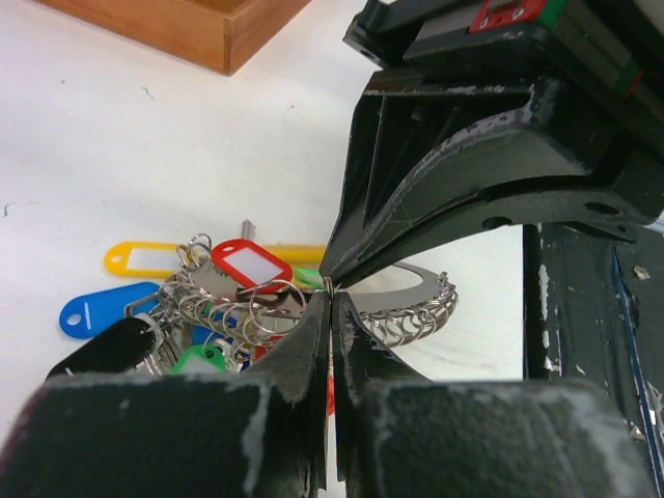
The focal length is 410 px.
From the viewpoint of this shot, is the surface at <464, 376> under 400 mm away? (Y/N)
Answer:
Y.
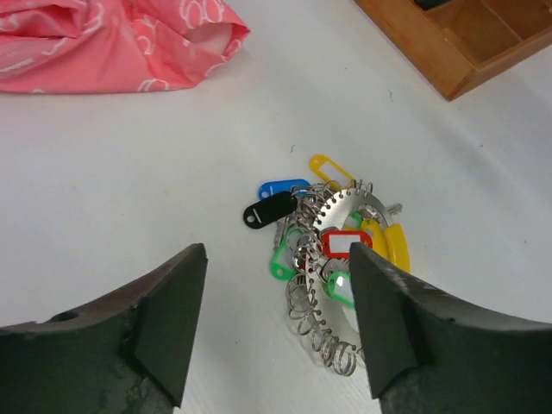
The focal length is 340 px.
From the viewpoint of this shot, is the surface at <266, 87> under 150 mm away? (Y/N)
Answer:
N.
